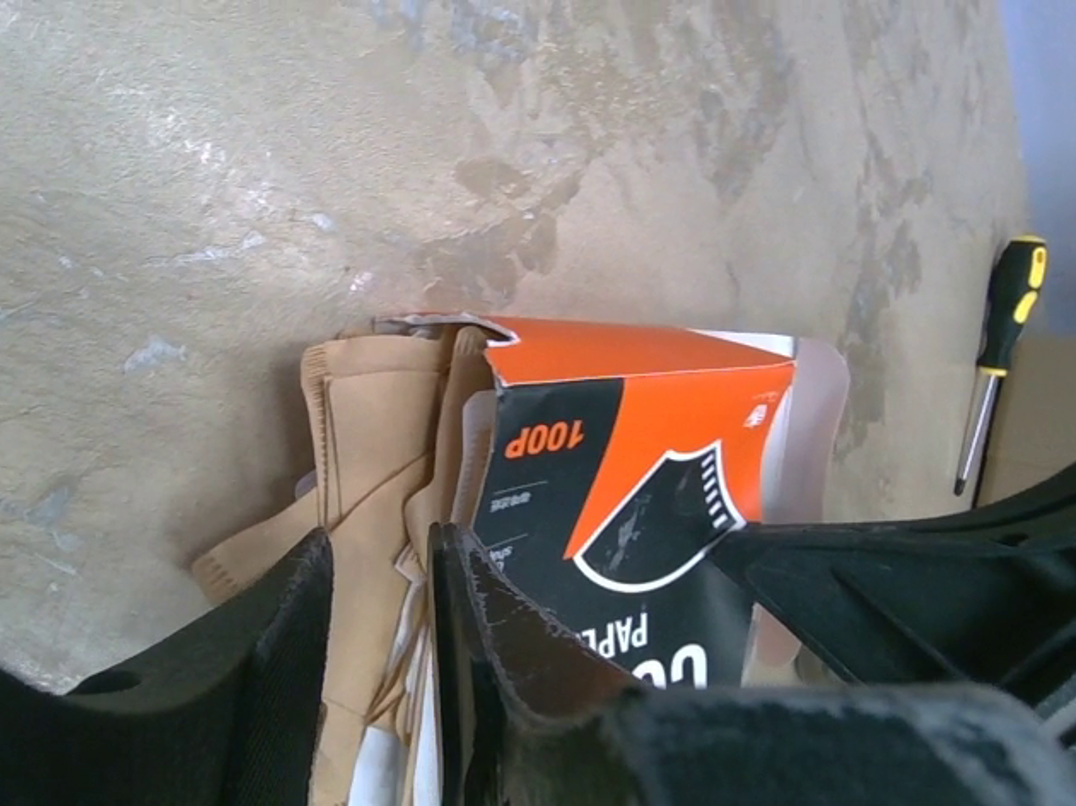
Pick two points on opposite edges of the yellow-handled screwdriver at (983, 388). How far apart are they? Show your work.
True span ≈ 19.8 cm
Endpoints: (953, 490), (1029, 236)
Span in the image = √((1029 - 953)² + (490 - 236)²) = 265 px
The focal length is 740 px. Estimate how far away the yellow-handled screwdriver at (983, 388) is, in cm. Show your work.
Distance = focal length · true span / span in the image = 740 · 19.8 / 265 = 55.3 cm
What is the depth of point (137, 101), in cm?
14.6
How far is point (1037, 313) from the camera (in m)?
0.686
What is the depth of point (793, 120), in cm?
31.7
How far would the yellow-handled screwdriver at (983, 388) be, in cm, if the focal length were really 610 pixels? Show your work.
Distance = focal length · true span / span in the image = 610 · 19.8 / 265 = 45.6 cm
